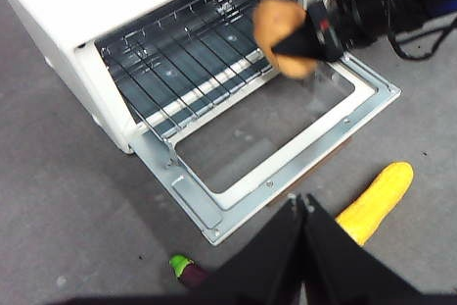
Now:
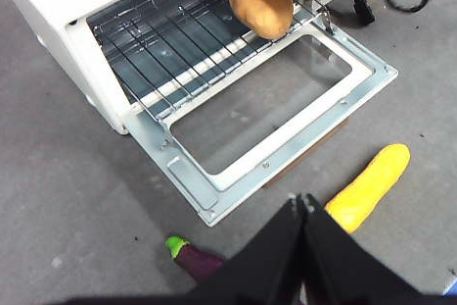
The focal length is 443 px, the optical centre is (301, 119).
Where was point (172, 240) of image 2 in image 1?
[176, 259]
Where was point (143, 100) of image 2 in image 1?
[148, 120]
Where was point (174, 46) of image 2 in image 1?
[179, 67]
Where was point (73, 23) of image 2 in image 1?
[82, 46]
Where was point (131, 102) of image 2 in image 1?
[137, 122]
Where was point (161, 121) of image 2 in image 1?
[167, 140]
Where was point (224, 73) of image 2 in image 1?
[229, 92]
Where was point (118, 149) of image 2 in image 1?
[124, 168]
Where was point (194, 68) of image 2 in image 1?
[199, 88]
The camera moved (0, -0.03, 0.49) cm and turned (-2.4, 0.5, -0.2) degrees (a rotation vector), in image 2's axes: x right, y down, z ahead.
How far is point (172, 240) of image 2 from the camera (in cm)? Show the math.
Match in image 1: (176, 259)
Lens distortion: small
Without the rotation = (176, 259) rotated by (2.4, -0.5, 0.2) degrees = (173, 239)
Parallax in x = 173 − 172 = 1 px, too small to triangulate
Estimated depth ≈ 45.7 cm
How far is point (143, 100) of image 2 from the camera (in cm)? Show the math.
Match in image 1: (148, 120)
Lens distortion: small
Without the rotation = (148, 120) rotated by (2.4, -0.5, 0.2) degrees = (144, 101)
Parallax in x = 144 − 143 = 1 px, too small to triangulate
Estimated depth ≈ 51.0 cm
